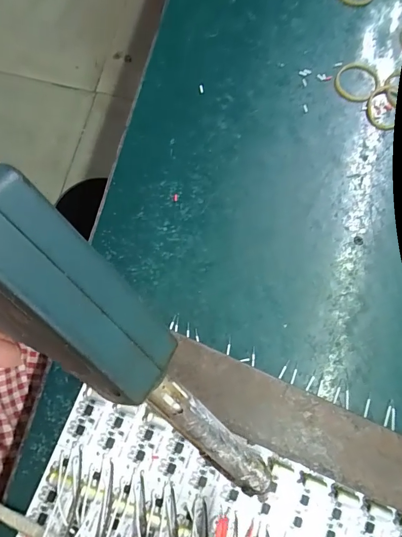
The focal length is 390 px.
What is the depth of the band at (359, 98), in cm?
25.8
